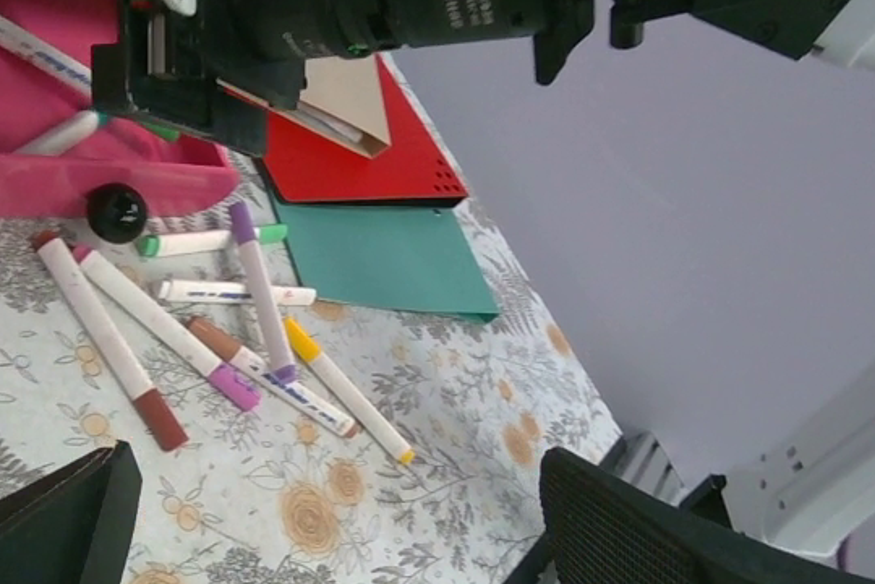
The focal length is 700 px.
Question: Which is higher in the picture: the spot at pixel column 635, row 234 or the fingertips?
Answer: the spot at pixel column 635, row 234

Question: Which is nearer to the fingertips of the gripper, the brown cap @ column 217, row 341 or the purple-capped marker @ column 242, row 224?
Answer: brown cap

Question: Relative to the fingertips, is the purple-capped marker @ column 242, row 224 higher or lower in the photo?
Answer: higher

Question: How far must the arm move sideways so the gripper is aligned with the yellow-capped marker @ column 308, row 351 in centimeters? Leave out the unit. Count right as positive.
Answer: -2.0

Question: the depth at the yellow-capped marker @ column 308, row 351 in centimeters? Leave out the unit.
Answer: 43.6

